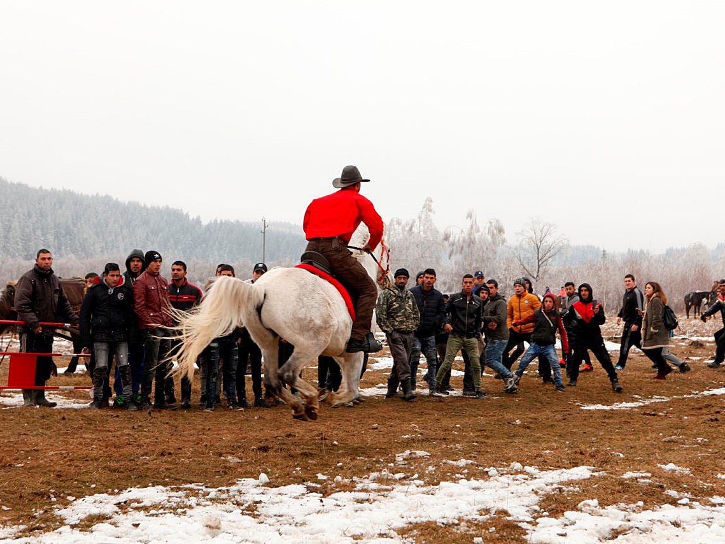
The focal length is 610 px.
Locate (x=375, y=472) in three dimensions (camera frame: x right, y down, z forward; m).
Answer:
(0.11, 1.66, 5.10)

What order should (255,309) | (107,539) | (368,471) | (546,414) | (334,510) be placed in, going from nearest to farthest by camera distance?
(107,539), (334,510), (368,471), (255,309), (546,414)

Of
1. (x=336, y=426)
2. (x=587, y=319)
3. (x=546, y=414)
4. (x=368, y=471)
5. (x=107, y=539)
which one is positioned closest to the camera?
(x=107, y=539)

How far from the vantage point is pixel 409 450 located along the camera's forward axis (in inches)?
236

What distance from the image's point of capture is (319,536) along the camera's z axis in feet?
11.7

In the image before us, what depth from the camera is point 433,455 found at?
225 inches

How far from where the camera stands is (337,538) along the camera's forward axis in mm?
3542

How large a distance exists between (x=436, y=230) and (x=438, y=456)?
57.5 meters

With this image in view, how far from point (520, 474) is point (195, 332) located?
3.39 metres

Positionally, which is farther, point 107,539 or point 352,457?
point 352,457

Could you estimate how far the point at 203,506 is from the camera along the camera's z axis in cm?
411

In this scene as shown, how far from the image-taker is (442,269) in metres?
61.6

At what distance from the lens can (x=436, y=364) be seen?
459 inches

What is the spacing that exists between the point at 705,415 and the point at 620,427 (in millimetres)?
1930

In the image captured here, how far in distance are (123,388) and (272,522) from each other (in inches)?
240

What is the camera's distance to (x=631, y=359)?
18.7 m

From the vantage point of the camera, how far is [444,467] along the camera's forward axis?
5.20 metres

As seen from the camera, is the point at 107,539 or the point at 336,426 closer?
the point at 107,539

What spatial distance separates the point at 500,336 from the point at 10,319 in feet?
33.2

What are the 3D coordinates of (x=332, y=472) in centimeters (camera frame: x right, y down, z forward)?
(-25, 167, 510)

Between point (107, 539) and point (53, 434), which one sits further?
point (53, 434)

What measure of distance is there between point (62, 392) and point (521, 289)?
9154 millimetres

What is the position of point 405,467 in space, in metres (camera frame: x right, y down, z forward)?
(0.37, 1.67, 5.25)
